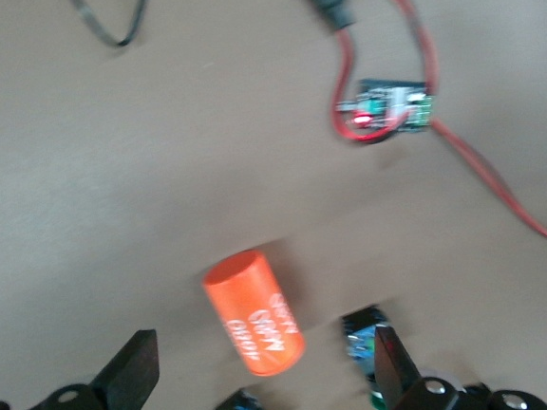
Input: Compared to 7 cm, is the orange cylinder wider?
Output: no
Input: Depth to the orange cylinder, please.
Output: 25 cm
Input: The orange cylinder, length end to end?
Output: 9 cm
